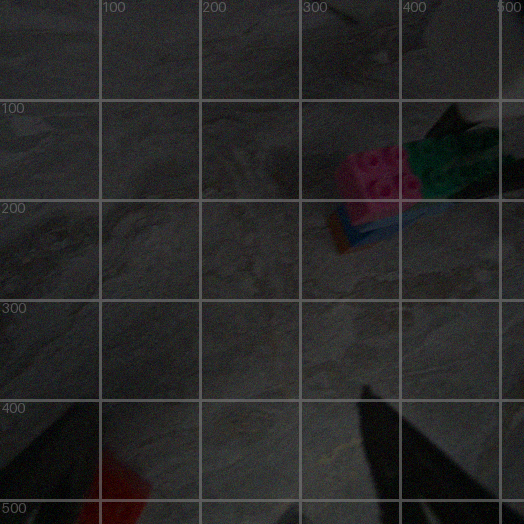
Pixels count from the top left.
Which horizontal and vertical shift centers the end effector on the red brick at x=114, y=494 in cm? 6 to the left, 10 down
